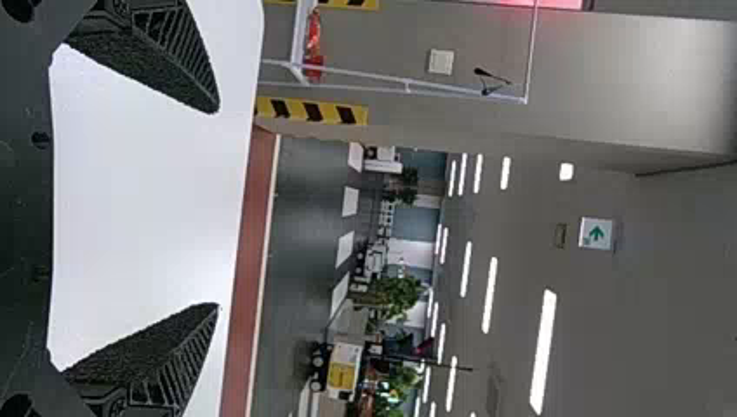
Would you say the surface at (119, 329) sits under 50 cm away from the camera? Answer yes or no. yes
Estimate the camera's range to the surface at (713, 172). No need to be exact. 203 cm
How big is the depth gap between the surface at (610, 86) and the surface at (160, 139)? No need to be exact. 154 cm
